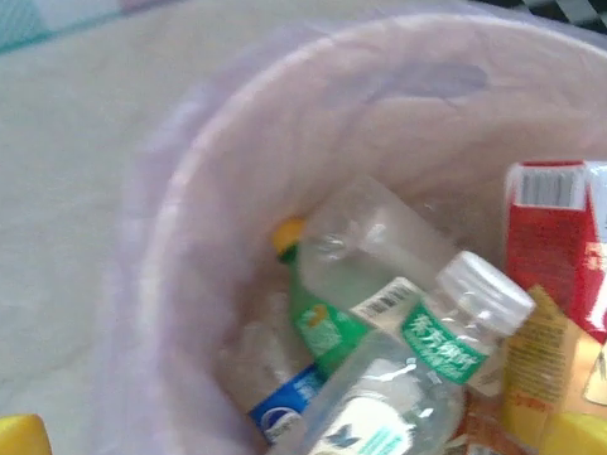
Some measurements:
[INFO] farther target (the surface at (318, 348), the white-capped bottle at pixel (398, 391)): The surface at (318, 348).
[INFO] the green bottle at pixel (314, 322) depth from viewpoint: 292 millimeters.
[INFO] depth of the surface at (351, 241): 251 millimeters.
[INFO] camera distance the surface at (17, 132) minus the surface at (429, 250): 261 millimeters.
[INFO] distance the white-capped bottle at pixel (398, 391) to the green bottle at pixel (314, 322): 83 millimeters.
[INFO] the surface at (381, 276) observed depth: 244 millimeters.
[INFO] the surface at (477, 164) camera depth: 305 millimeters.
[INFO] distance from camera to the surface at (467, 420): 265 millimeters.
